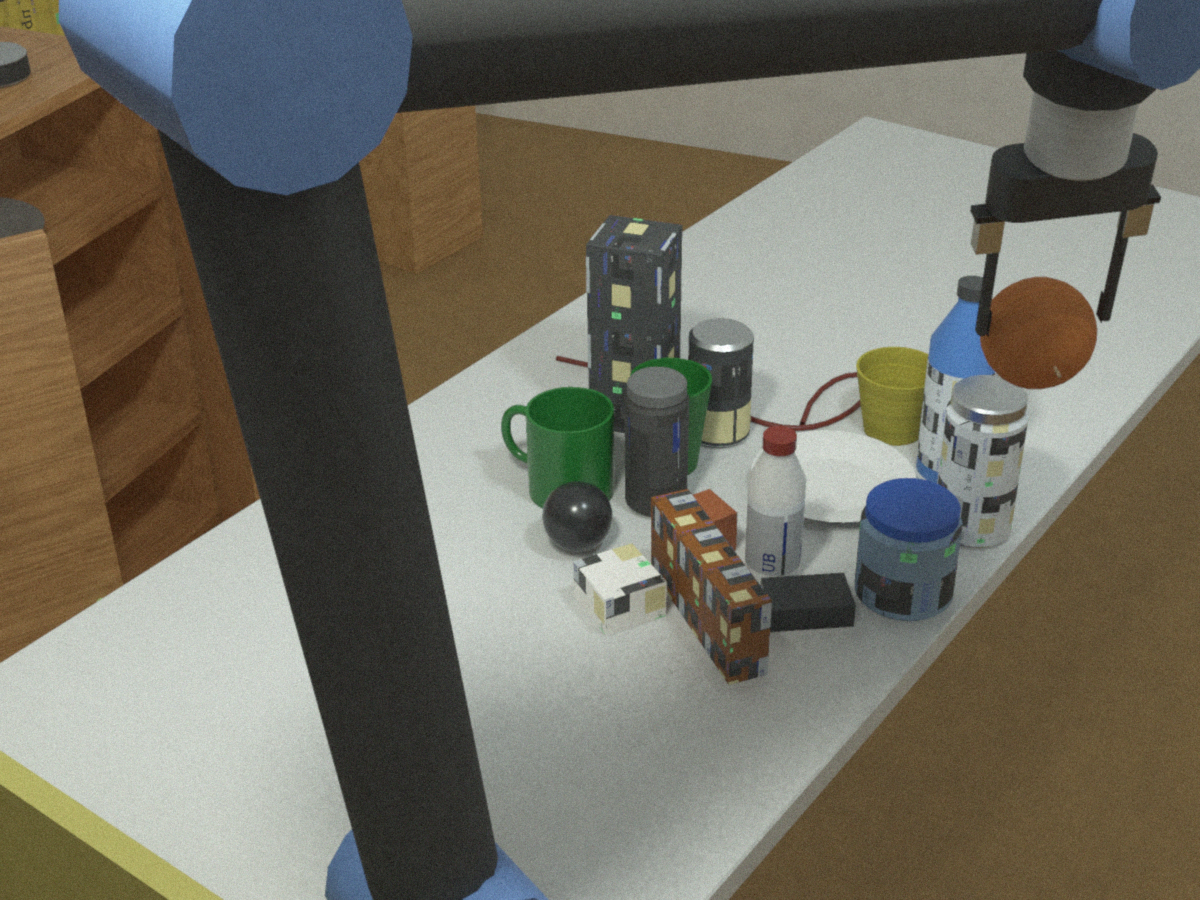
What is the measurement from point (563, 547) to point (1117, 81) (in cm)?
70.5

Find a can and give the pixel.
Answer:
(728,378)

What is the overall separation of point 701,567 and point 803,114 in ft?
9.488

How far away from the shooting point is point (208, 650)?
1.419 meters

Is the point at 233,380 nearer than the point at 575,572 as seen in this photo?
Yes

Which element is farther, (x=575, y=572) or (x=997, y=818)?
(x=997, y=818)

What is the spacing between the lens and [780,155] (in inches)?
163.73

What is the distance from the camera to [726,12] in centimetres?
78.7

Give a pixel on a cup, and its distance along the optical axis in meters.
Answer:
(892, 405), 1.643 meters

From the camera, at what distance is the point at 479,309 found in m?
3.505

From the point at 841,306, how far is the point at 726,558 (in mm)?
638

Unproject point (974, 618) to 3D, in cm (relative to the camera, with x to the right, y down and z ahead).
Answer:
(60.3, 27.1, 260.4)

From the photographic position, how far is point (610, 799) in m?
1.263

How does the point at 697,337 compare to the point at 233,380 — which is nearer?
the point at 233,380

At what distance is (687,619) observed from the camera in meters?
1.438

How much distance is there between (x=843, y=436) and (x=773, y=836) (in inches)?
21.13

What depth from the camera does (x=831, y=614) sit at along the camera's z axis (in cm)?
142.5

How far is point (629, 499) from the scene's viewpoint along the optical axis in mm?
1577

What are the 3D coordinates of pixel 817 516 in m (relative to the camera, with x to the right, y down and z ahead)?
(0.209, 0.064, 1.551)
